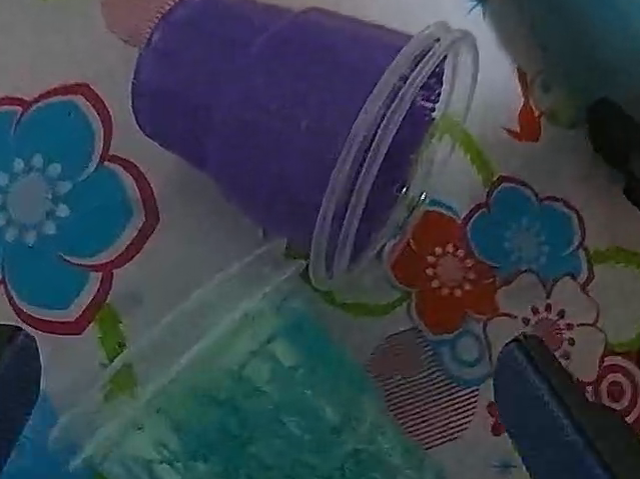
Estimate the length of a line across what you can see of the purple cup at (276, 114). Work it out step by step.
Physical size ≈ 5.6 cm
Endpoints: (240, 207), (318, 8)
Apparent size = √((318 − 240)² + (207 − 8)²) = 214 px
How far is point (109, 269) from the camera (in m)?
0.191
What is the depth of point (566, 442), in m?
0.081
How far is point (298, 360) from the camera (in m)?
0.119
